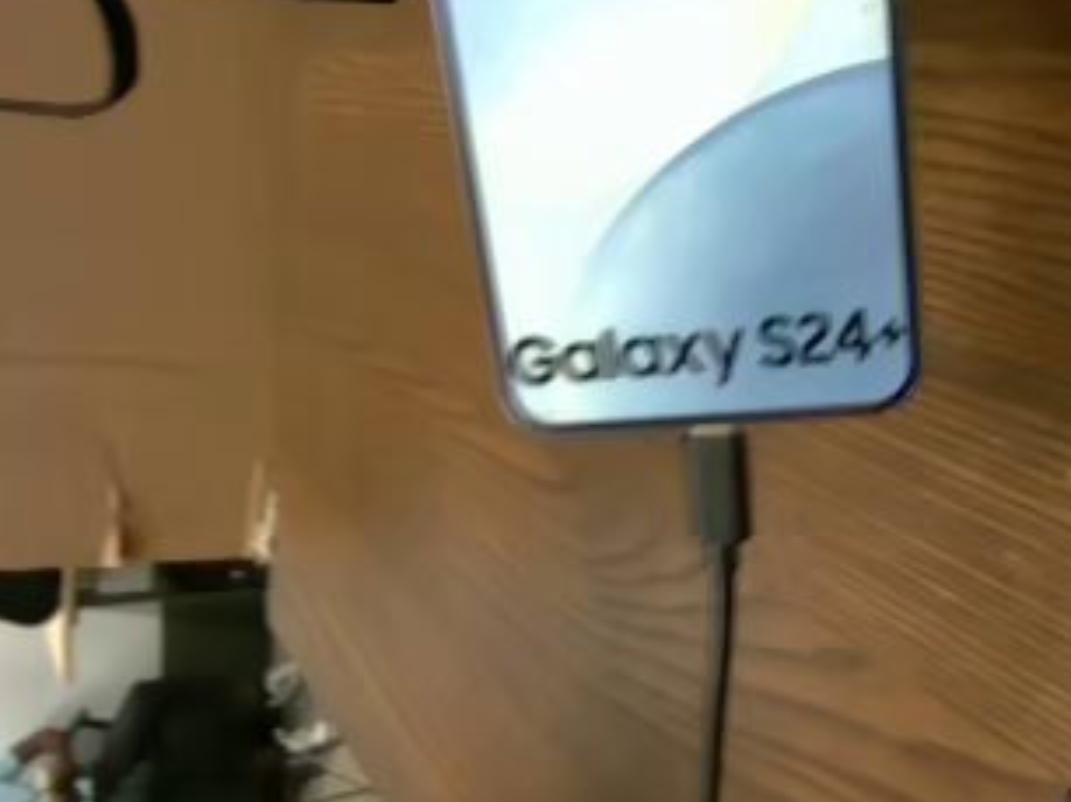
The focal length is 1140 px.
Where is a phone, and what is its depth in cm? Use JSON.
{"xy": [666, 1], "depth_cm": 17.6}
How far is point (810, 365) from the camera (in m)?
0.19
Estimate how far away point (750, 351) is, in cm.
18.9
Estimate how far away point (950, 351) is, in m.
0.29
